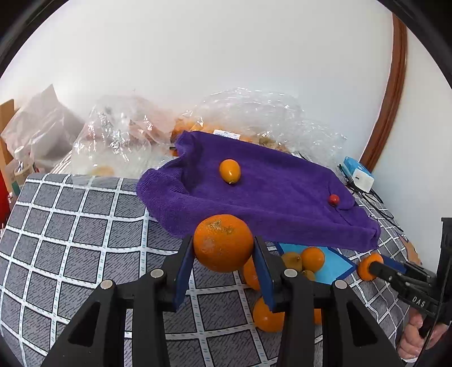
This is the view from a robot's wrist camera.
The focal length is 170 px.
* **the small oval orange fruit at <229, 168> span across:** 3.0 cm
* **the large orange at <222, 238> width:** 3.8 cm
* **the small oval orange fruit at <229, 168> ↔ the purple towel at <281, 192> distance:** 9.8 cm
